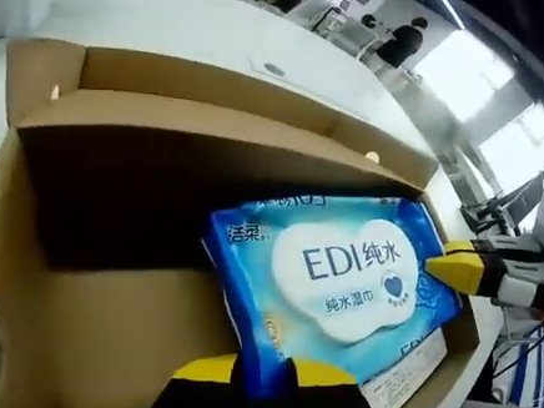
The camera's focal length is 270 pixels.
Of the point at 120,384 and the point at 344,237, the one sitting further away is the point at 344,237.
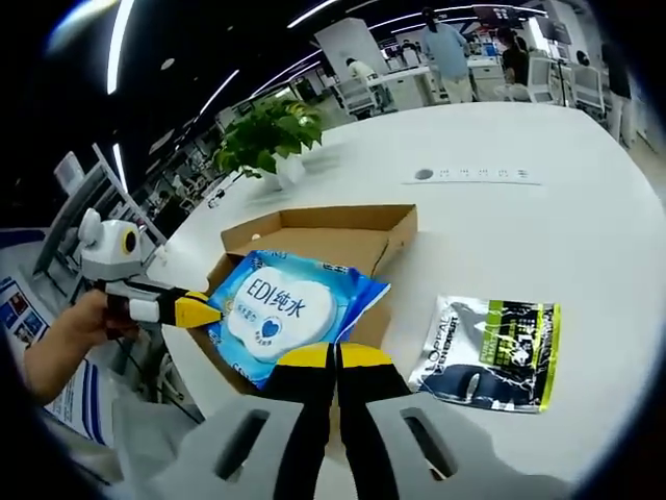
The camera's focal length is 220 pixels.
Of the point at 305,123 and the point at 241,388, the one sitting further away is the point at 305,123.
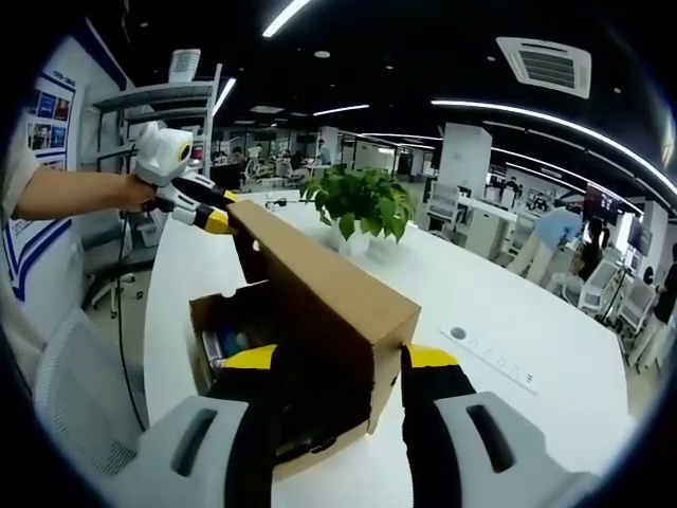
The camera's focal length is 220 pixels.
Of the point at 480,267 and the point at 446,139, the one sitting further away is the point at 446,139.
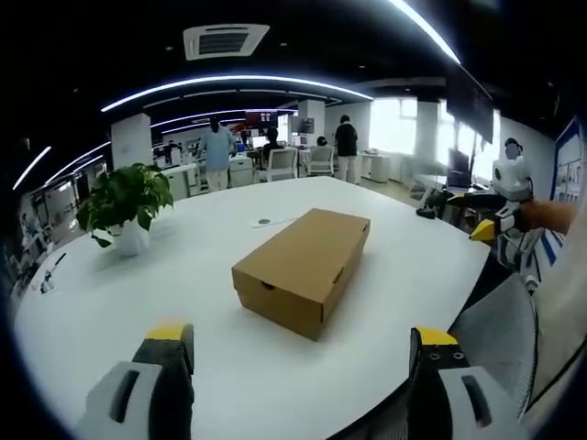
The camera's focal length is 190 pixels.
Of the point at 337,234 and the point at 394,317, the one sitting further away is the point at 337,234.
